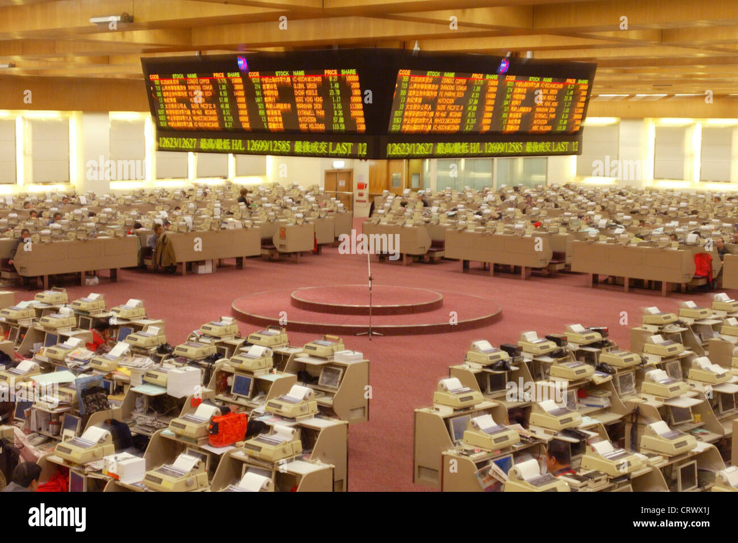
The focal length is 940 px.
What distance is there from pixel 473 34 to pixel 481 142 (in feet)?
4.37

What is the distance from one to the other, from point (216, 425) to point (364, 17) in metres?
4.98

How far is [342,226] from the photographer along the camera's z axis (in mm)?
25203

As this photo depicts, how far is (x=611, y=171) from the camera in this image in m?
40.9

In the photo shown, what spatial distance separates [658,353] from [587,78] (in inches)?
138

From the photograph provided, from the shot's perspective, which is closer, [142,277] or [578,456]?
[578,456]

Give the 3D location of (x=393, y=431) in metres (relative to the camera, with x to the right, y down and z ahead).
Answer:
(0.25, 1.69, 9.88)

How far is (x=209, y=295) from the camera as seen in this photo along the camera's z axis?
17.8m

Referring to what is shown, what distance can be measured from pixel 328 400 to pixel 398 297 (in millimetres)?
6928

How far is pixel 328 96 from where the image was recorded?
9.80 m

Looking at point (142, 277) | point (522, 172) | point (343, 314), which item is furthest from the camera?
point (522, 172)

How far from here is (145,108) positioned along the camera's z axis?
27219 mm

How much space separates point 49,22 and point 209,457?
6271 millimetres

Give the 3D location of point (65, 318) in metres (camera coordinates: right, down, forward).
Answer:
(-3.79, 0.59, 11.70)

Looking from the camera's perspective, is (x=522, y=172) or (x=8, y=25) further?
(x=522, y=172)

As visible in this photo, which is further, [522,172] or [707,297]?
[522,172]

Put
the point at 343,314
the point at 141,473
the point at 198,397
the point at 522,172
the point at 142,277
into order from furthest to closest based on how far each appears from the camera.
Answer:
the point at 522,172 → the point at 142,277 → the point at 343,314 → the point at 198,397 → the point at 141,473

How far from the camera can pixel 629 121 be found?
3869 centimetres

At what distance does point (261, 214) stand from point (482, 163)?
733 inches

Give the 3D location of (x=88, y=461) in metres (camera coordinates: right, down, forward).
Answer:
(-2.12, 1.43, 7.06)

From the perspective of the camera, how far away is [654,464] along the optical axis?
709cm

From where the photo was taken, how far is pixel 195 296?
1759cm

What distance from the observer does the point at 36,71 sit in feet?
70.2
